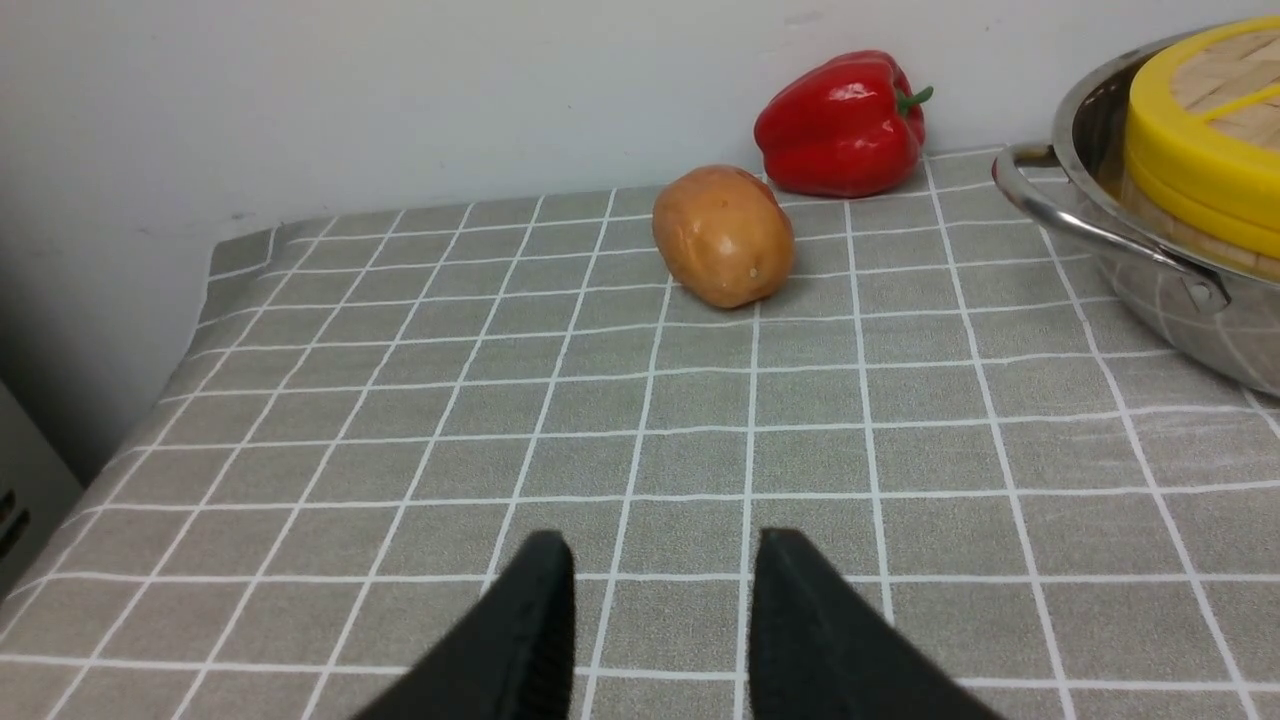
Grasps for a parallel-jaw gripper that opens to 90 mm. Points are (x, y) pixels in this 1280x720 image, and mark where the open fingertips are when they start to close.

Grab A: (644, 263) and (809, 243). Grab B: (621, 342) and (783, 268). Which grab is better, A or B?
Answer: A

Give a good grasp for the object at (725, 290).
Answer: [[636, 257], [809, 231]]

